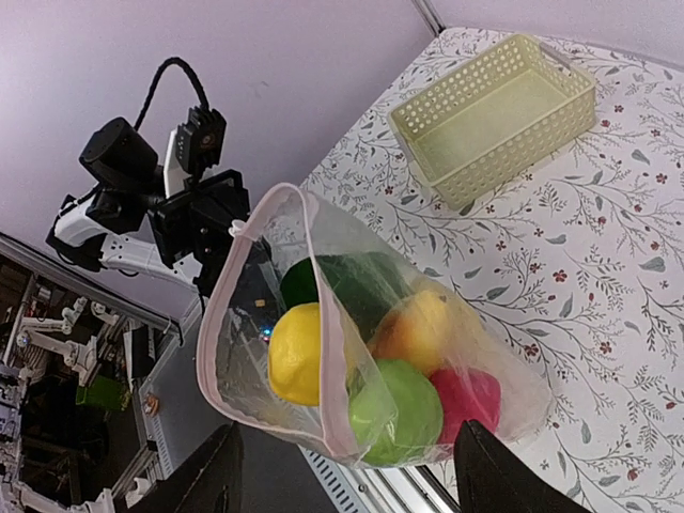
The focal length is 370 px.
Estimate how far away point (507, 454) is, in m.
0.070
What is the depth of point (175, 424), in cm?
69.1
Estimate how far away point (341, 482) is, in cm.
42.7
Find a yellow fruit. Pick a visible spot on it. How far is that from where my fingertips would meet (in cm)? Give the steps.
Where the fingertips would meet: at (348, 441), depth ≈ 9.3 cm
Yellow fruit: at (295, 339), depth ≈ 22.7 cm
Forward = object depth − fingertip depth = 22.7 − 9.3 = 13.4 cm
Right of the fingertips ≈ -3.2 cm
Down from the fingertips ≈ 0.1 cm
Distance = √(forward² + right² + down²) = √(13.4² + (-3.2)² + 0.1²) = 13.8 cm
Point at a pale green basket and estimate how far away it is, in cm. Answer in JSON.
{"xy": [516, 102], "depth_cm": 53.3}
